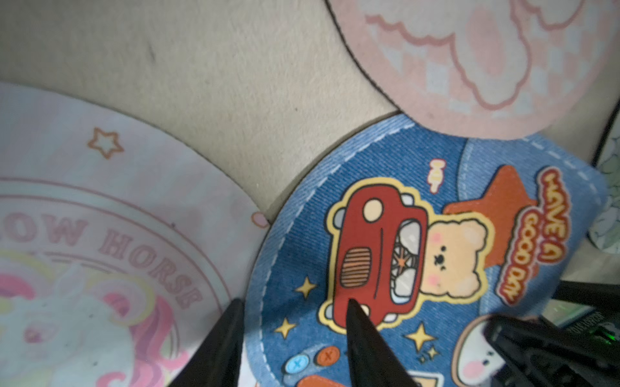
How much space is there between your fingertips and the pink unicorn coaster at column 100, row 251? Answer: 7.8 cm
